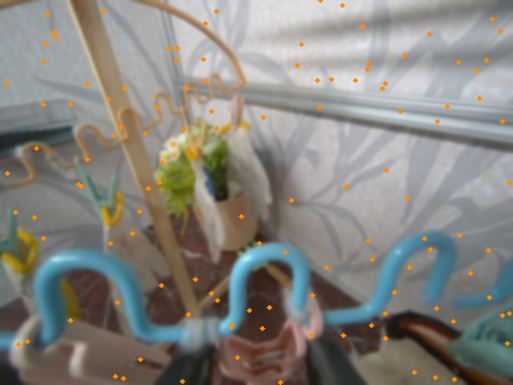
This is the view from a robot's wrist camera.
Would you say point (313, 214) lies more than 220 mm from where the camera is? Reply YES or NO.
YES.
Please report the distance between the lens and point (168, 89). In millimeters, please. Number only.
706
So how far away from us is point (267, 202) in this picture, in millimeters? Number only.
450
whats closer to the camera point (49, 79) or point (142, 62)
point (49, 79)
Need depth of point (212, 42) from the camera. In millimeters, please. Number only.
544
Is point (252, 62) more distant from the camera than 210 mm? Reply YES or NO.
YES.
